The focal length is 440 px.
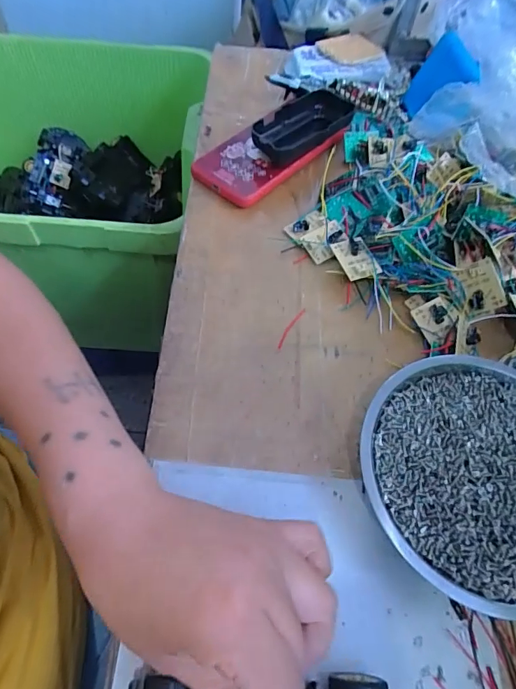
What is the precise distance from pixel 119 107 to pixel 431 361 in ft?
2.22

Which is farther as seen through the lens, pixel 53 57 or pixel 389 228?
pixel 53 57

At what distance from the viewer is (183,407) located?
1.028 ft

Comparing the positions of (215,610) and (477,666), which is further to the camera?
(477,666)

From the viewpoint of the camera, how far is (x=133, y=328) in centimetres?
60.7

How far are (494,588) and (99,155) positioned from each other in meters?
0.79

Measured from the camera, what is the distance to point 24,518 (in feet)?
1.01

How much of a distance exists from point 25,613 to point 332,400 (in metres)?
0.24

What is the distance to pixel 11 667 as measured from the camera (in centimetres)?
25.5

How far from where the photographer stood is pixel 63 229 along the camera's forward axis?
18.83 inches

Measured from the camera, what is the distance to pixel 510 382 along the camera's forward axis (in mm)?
298

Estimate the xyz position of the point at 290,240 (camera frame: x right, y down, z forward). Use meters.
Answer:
(0.029, -0.093, 0.392)

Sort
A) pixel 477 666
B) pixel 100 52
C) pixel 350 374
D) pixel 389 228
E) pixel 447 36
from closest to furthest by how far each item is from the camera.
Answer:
pixel 477 666
pixel 350 374
pixel 389 228
pixel 447 36
pixel 100 52

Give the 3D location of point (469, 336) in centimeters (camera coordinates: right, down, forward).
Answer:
(16.3, -0.6, 34.6)

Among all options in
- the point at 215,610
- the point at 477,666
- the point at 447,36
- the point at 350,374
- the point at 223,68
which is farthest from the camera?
the point at 223,68

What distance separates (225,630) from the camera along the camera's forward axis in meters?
0.16

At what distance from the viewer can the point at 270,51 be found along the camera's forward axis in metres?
0.56

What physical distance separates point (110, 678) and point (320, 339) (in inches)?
9.83

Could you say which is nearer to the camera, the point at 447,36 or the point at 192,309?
the point at 192,309

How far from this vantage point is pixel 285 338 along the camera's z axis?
1.145ft

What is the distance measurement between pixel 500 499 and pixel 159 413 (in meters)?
0.22

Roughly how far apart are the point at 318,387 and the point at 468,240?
0.17 m

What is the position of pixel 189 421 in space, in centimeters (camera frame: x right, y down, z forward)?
(-4.8, 5.4, 30.8)
